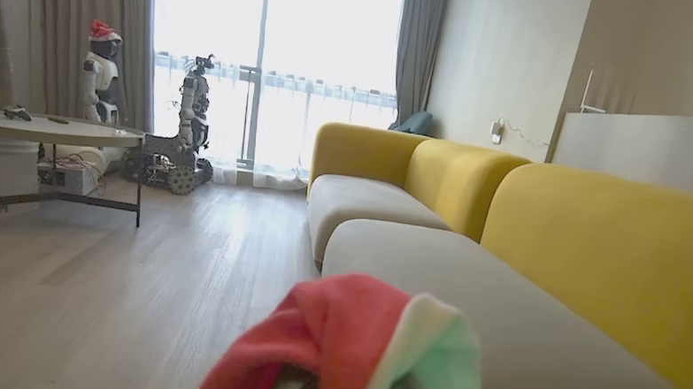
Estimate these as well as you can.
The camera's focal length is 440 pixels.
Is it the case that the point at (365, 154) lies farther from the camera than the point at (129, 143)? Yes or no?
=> Yes
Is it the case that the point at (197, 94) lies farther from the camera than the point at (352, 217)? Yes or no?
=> Yes
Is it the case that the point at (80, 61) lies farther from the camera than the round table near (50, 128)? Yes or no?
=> Yes
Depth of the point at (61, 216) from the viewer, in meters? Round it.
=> Approximately 2.3 m
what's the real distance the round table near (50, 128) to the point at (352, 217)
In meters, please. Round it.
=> Approximately 1.5 m
